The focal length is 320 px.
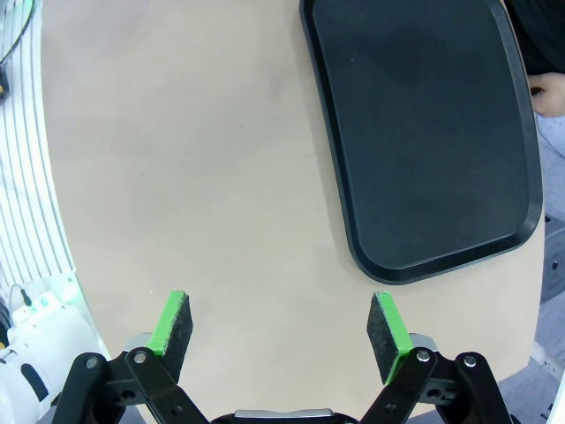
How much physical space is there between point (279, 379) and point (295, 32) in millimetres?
390

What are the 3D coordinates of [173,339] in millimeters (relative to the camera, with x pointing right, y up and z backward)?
(-38, -42, -102)

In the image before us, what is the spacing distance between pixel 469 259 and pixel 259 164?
255 millimetres

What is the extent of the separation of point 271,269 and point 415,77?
25.3cm

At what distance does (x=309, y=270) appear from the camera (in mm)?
331

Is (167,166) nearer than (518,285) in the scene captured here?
Yes

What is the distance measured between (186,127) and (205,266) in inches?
5.67

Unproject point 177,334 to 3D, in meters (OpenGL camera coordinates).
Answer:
(-0.039, -0.042, -0.107)

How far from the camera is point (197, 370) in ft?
1.159

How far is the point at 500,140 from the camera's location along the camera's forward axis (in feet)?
0.996

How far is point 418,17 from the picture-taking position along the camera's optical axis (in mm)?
278

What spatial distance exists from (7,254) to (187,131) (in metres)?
0.513

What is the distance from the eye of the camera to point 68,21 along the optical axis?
0.886 ft

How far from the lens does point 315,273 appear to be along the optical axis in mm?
331

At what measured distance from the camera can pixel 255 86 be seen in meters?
0.295

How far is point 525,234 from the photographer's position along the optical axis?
0.318 metres

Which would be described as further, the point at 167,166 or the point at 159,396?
the point at 167,166

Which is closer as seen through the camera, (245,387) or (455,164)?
(455,164)

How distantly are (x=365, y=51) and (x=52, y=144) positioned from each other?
364 millimetres

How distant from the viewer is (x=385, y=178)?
31.0cm

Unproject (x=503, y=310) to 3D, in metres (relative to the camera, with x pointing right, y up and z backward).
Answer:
(0.298, -0.122, -0.348)

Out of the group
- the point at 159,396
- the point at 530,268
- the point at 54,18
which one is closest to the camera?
the point at 159,396

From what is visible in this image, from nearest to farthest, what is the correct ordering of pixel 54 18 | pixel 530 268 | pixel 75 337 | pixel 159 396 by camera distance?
pixel 159 396 < pixel 54 18 < pixel 530 268 < pixel 75 337
